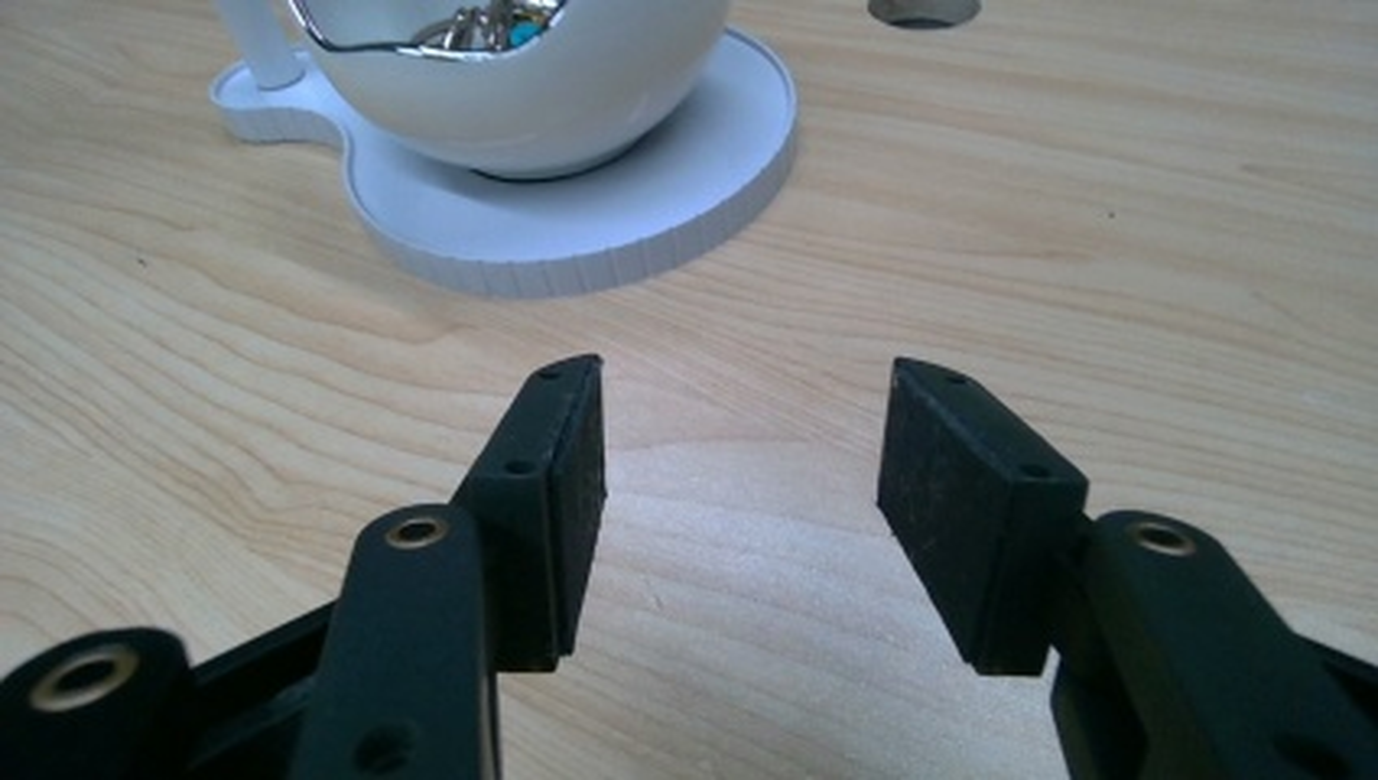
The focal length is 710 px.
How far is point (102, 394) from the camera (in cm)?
21.6
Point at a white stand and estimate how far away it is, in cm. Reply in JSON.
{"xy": [567, 235], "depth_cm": 22.0}
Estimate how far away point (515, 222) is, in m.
0.227
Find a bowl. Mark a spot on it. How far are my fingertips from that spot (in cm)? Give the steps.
Where the fingertips would meet: at (743, 430), depth ≈ 11.2 cm
Bowl: at (518, 105), depth ≈ 19.1 cm
Ahead = object depth - fingertip depth = 19.1 - 11.2 = 7.9 cm
Right of the fingertips ≈ -5.5 cm
Down from the fingertips ≈ -8.3 cm
Straight-line distance = sqrt(ahead^2 + right^2 + down^2) = sqrt(7.9^2 + (-5.5)^2 + (-8.3)^2) = 12.7 cm
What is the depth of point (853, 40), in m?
0.305
